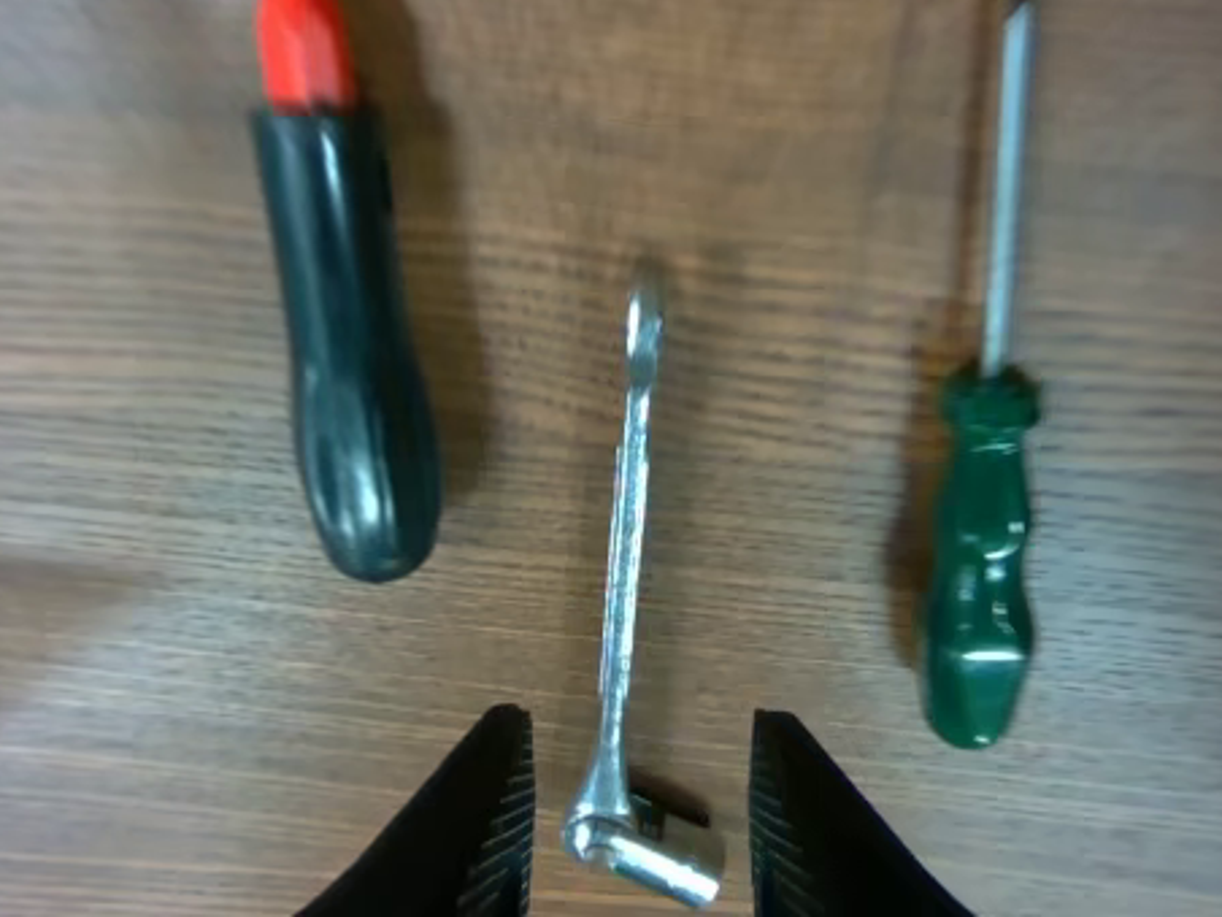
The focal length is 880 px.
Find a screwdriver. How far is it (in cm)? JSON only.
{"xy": [360, 401], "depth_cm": 13.0}
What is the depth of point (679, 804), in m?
0.191
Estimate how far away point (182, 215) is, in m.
0.138
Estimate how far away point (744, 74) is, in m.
0.128
